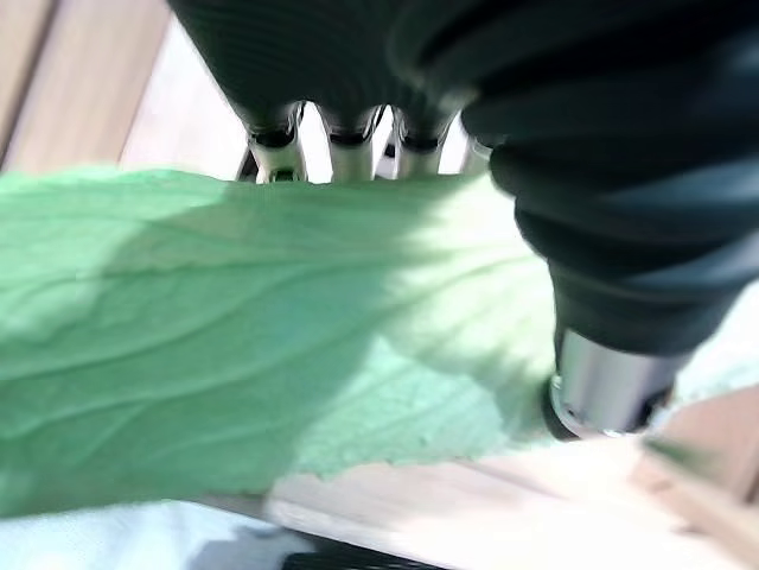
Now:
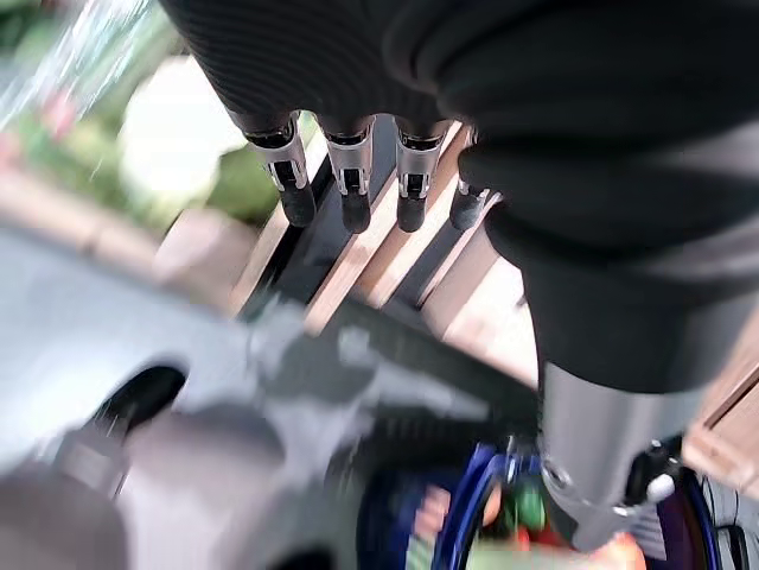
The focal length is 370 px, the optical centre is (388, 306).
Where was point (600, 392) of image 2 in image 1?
on the gripper
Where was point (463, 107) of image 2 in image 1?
on the gripper
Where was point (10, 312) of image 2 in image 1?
out of view
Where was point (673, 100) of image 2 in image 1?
on the gripper
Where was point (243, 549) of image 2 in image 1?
out of view
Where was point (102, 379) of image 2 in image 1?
out of view
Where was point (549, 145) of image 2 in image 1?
on the gripper
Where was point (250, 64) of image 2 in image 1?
on the gripper
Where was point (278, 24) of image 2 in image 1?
on the gripper
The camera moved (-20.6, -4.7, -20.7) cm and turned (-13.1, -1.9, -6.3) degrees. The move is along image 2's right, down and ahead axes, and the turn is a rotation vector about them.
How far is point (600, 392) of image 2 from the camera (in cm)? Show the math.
Match in image 1: it moves with the camera, so can't triangulate
Depth by eye ≈ 7.8 cm
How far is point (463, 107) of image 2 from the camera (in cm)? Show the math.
Match in image 1: it moves with the camera, so can't triangulate
Depth by eye ≈ 6.3 cm
